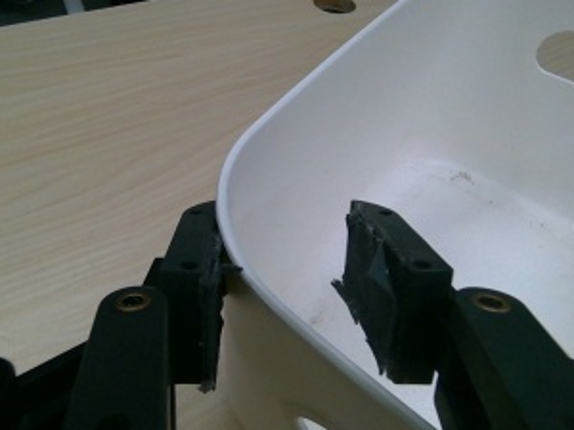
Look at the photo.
* **nearer of the surface at <519, 375> and the surface at <448, 136>:** surface at <519, 375>
* **the surface at <429, 169> vs the surface at <46, 12> nearer:** surface at <429, 169>
* **further back: the surface at <66, 369> or the surface at <460, 171>:** surface at <460, 171>
* **the surface at <188, 323> depth estimate (centimetres):** 8
* **range the surface at <46, 12> to the surface at <188, 323> (centimetres):** 190
